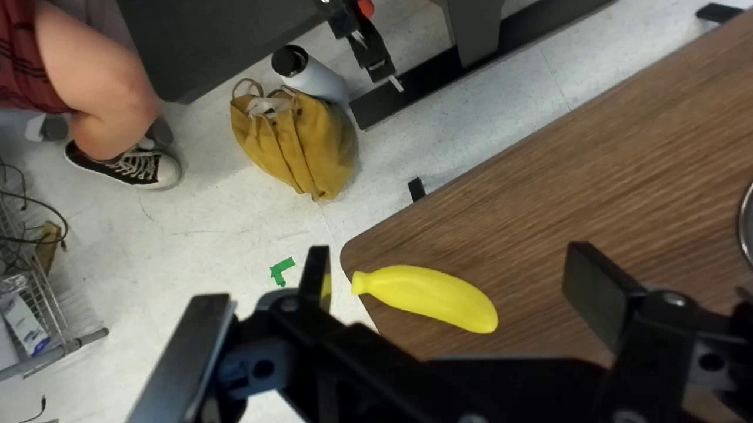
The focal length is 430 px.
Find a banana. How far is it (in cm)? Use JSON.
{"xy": [419, 289], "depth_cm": 28.8}
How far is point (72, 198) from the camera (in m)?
1.350
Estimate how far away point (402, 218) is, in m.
0.320
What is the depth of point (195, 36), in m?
0.326
